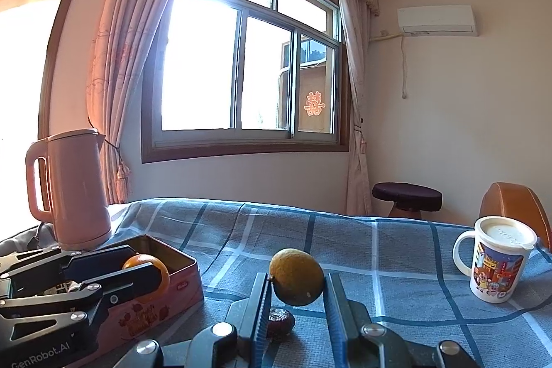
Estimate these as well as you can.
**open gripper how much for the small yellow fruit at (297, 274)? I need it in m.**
0.023 m

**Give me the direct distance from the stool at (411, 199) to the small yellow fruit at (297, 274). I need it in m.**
1.916 m

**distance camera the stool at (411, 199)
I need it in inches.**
71.1 in

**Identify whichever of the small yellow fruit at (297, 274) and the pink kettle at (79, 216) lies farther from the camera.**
the pink kettle

